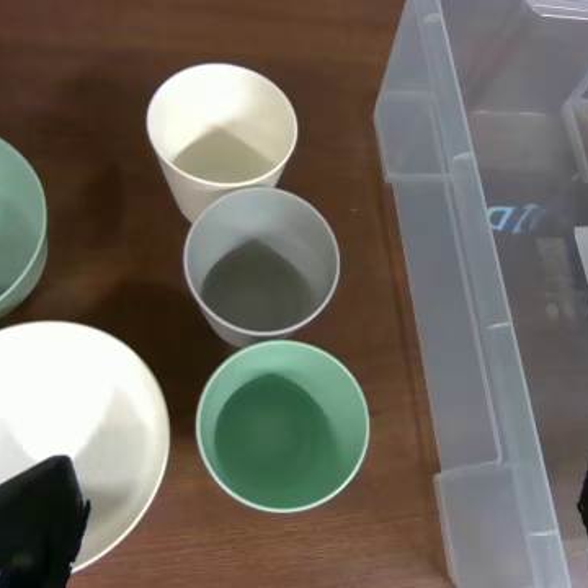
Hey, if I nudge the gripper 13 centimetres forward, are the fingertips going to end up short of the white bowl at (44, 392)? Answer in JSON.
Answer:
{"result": true}
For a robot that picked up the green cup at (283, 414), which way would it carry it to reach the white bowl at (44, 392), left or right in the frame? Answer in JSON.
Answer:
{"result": "left"}
